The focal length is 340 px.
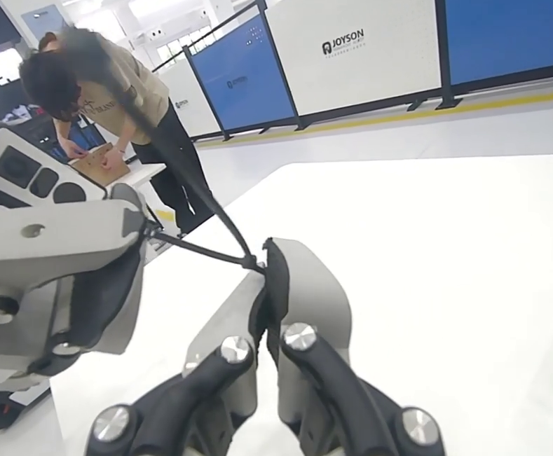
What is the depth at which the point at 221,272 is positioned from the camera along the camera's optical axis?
1.489ft

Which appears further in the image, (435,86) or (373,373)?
(435,86)

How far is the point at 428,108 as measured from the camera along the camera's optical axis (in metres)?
2.313

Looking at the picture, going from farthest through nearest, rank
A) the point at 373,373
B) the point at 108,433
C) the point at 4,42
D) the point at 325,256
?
the point at 4,42
the point at 325,256
the point at 373,373
the point at 108,433

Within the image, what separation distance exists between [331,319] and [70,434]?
35.4 centimetres

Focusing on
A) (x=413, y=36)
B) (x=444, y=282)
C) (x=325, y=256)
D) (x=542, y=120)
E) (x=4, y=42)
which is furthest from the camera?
(x=4, y=42)

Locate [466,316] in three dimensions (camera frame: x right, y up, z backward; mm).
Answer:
(158, -74, -252)

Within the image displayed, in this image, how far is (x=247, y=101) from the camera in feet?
11.160

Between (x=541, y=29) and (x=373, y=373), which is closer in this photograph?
(x=373, y=373)

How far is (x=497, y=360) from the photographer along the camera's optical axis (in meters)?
0.214

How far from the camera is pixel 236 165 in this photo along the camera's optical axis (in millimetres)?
3019

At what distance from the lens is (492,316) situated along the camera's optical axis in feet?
0.796

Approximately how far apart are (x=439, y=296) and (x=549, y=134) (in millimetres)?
1781

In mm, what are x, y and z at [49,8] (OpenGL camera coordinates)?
(-2700, 2577, -4097)

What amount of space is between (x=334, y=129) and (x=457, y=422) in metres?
2.737

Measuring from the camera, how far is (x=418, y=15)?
212.4cm

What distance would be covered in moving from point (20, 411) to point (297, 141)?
259.0cm

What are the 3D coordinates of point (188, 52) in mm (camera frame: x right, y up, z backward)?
(-874, 1752, -3471)

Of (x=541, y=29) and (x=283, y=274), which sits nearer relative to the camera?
(x=283, y=274)

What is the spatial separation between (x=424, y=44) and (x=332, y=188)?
215.1 centimetres

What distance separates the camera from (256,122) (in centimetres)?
350.6

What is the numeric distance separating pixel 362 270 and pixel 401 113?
2.424m

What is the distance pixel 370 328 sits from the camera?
27.7 centimetres
